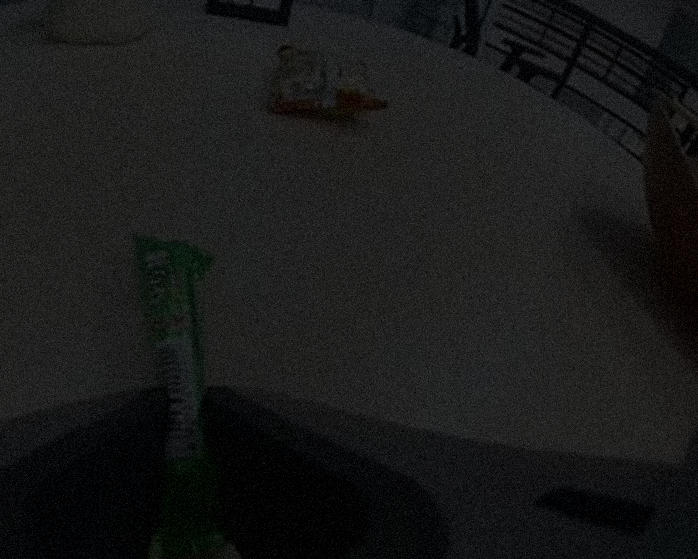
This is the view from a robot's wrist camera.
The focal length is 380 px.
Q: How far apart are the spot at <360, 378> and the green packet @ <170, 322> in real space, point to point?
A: ~6.7 cm
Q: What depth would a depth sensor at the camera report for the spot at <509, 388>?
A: ~16.2 cm
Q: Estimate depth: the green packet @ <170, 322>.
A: ~11.4 cm
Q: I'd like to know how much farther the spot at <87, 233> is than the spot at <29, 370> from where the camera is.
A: ~3.8 cm
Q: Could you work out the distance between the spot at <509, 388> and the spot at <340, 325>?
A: ~7.4 cm
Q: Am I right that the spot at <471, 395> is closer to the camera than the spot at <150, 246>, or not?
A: no
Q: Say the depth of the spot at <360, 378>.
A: ~13.8 cm
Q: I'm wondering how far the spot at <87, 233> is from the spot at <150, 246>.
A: ~3.3 cm
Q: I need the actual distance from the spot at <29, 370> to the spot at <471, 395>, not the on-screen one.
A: ~15.3 cm
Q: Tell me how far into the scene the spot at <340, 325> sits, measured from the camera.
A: ~15.0 cm
